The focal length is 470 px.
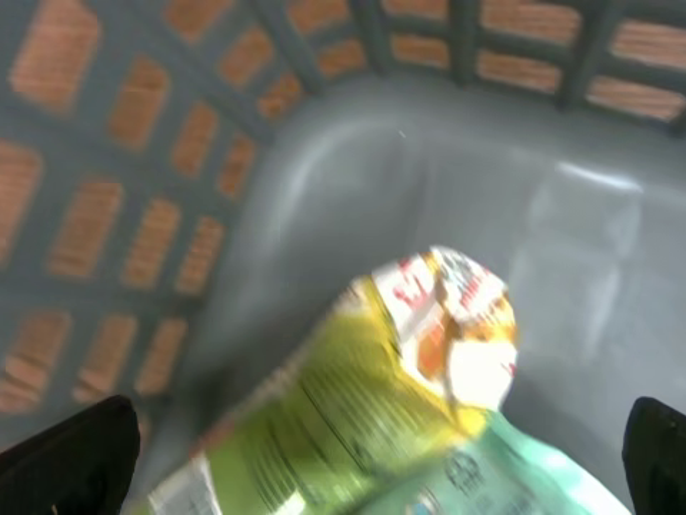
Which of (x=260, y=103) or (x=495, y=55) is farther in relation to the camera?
(x=260, y=103)

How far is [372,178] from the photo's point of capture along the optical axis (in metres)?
0.177

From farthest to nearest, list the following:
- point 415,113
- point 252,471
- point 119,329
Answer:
1. point 415,113
2. point 119,329
3. point 252,471

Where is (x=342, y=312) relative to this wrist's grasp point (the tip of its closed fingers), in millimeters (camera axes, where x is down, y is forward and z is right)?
(-17, 48, -6)

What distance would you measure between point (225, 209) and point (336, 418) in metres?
0.087

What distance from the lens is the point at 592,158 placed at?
152mm

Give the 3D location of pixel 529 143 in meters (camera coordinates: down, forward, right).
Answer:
(-0.040, 0.160, 0.066)

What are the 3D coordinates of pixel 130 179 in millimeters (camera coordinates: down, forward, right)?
(-21, 131, -58)

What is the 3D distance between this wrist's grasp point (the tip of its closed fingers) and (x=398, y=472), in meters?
0.033

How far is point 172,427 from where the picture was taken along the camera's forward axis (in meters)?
0.177

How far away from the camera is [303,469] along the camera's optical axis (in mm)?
118

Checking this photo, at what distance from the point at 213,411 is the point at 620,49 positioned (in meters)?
0.176

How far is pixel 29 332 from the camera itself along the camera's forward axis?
0.118 m

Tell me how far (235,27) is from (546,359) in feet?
0.466

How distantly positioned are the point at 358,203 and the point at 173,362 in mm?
89

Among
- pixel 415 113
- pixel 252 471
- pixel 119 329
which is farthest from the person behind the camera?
pixel 415 113

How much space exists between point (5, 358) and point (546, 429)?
154 millimetres

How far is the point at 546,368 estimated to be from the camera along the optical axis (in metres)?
0.150

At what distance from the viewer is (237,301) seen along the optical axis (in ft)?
0.600

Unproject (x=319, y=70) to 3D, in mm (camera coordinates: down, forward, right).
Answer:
(-64, 161, -8)

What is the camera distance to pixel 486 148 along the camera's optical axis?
0.166 m

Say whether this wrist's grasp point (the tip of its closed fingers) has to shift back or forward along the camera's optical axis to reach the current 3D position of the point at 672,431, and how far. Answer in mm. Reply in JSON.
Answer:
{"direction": "back", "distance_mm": 20}

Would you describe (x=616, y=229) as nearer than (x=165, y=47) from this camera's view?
No

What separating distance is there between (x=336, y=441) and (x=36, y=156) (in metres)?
0.097

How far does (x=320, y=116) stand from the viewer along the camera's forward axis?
0.181m

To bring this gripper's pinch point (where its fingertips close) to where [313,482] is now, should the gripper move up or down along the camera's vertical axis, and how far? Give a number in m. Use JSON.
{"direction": "down", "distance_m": 0.022}
